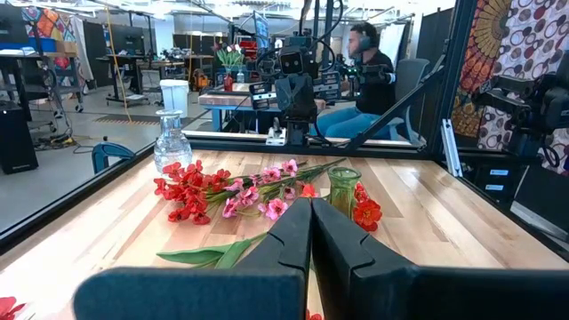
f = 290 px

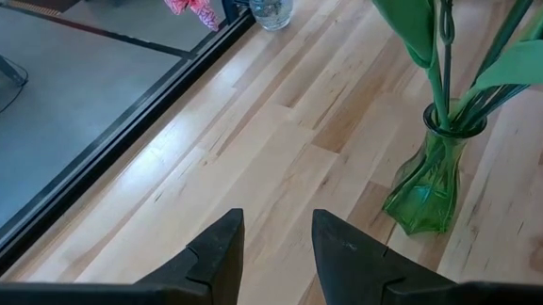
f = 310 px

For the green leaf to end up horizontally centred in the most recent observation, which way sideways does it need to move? left
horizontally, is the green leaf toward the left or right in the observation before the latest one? left
